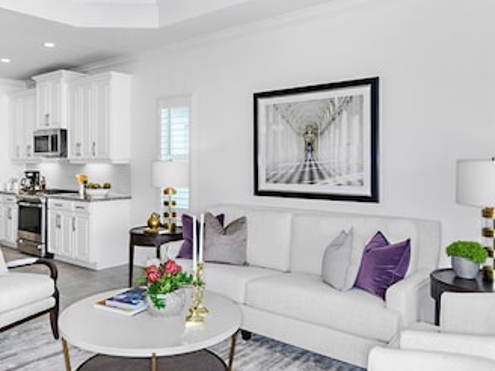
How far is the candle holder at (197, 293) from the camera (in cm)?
283.4
